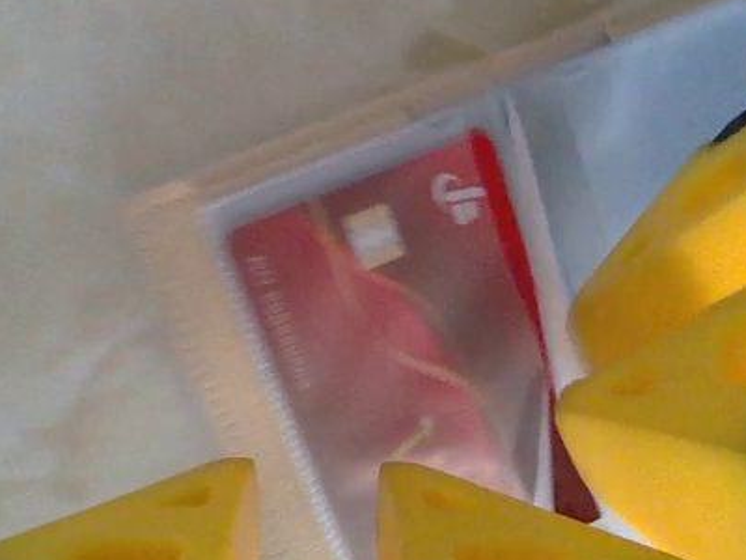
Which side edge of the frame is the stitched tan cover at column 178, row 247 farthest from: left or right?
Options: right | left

right

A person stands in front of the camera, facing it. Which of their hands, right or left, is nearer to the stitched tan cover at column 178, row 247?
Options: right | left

right

